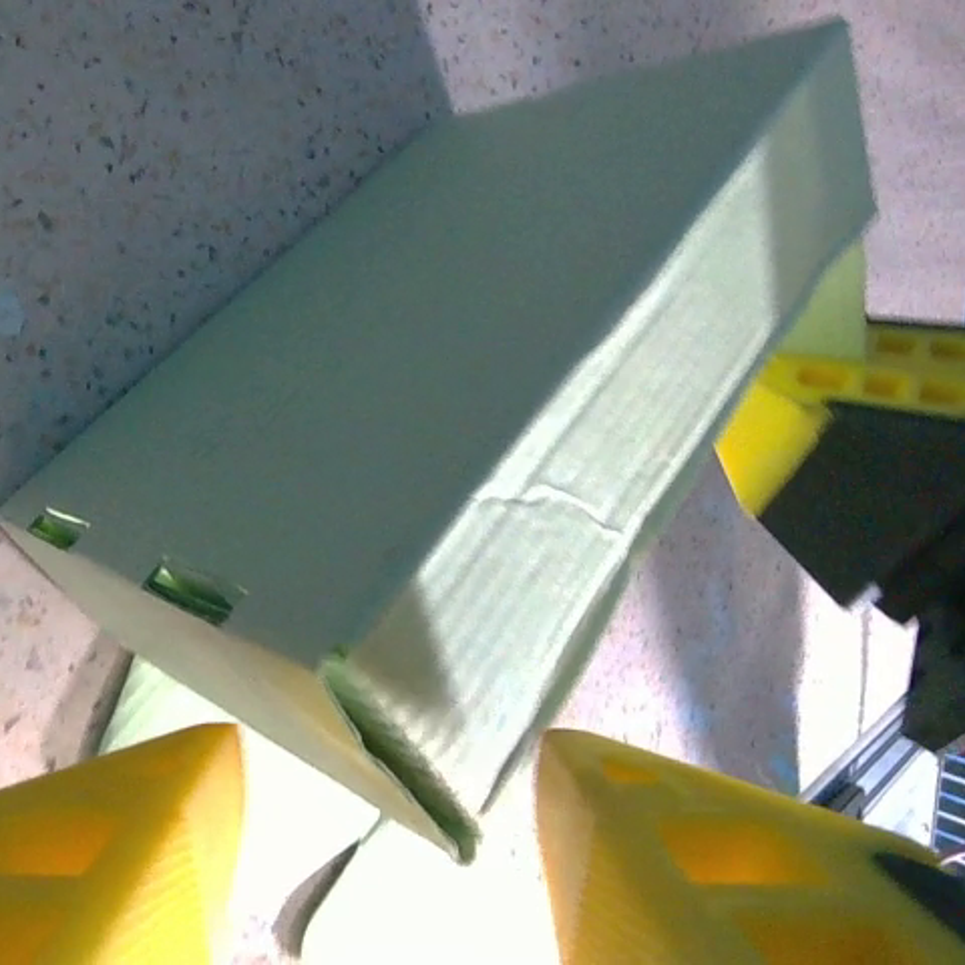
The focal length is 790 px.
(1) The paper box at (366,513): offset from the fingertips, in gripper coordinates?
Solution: left: 0.003 metres, up: 0.025 metres and forward: 0.017 metres
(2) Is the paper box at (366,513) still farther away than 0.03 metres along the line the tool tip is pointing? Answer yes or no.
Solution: no
